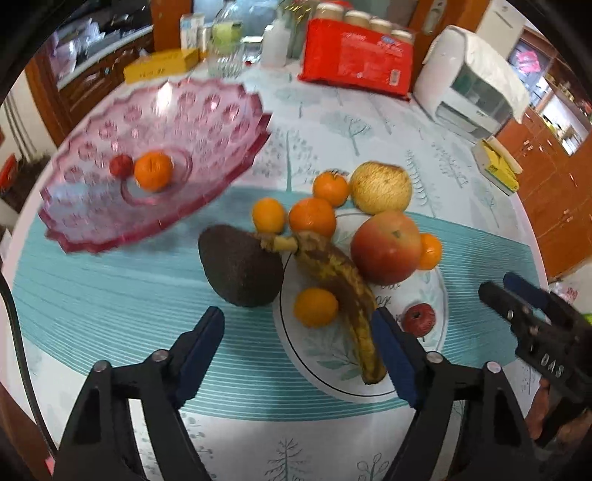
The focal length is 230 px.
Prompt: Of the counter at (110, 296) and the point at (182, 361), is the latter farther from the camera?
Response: No

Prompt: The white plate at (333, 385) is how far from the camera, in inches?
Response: It's 6.8 inches away.

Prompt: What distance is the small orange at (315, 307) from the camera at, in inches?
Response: It's roughly 6.8 inches from the lens.

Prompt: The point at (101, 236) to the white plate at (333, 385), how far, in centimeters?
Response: 23.5 centimeters or so.

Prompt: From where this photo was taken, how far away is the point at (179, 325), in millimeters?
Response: 171 millimeters or so.

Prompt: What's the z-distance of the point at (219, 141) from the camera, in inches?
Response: Roughly 9.3 inches.

